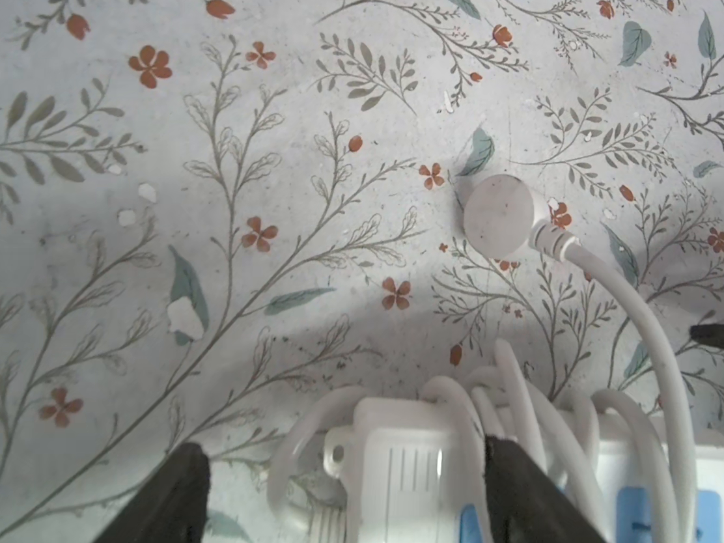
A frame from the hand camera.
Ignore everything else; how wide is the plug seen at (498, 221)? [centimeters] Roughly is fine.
It measures about 4 centimeters.

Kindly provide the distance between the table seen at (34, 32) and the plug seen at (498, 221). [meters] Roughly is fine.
Just about 0.20 meters.

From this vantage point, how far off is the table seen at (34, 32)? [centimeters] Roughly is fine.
I'd estimate 17 centimeters.

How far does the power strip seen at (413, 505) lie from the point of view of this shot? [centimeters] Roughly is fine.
About 13 centimeters.

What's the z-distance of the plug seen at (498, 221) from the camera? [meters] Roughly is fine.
Looks like 0.19 meters.

